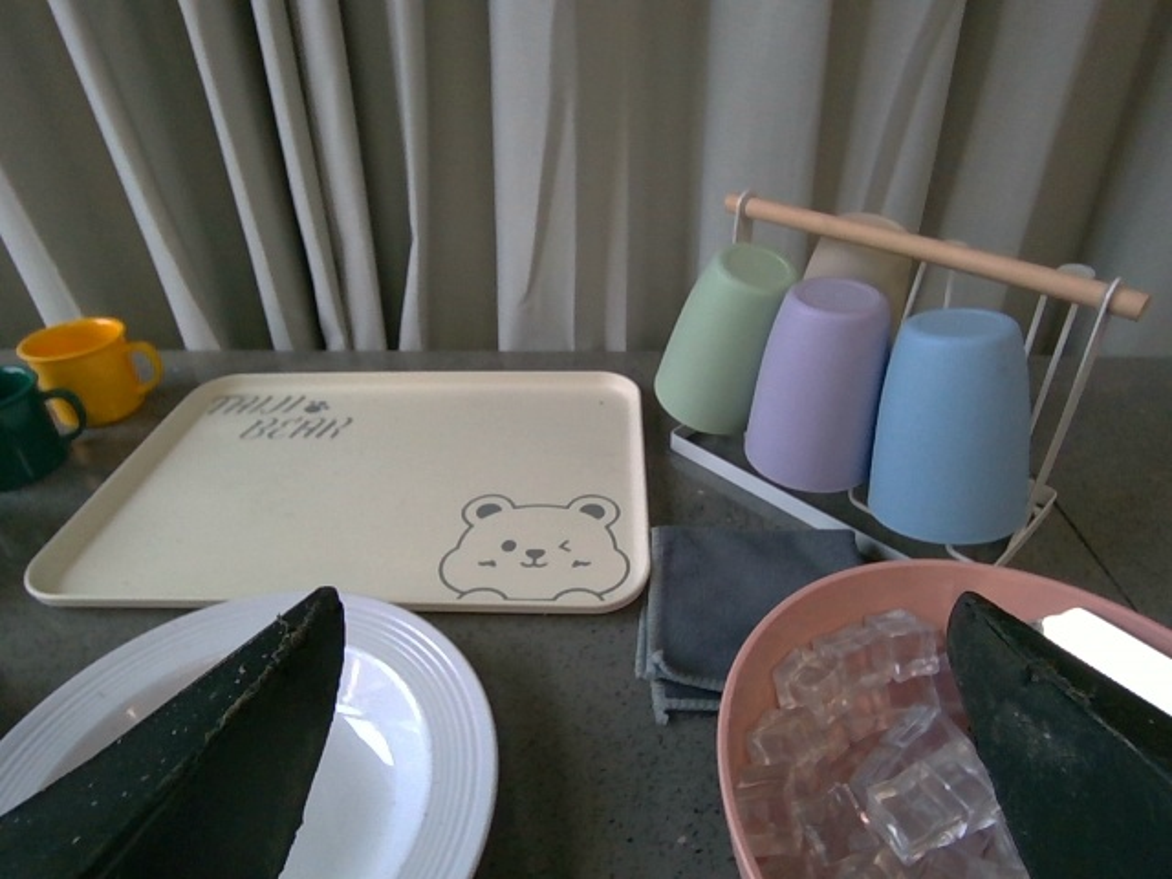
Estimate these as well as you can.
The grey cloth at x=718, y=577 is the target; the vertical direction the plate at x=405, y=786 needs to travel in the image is up.
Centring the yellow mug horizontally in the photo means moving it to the right.
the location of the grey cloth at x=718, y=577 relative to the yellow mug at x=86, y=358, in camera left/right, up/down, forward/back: 46.5 cm right, 14.4 cm down and 15.2 cm back
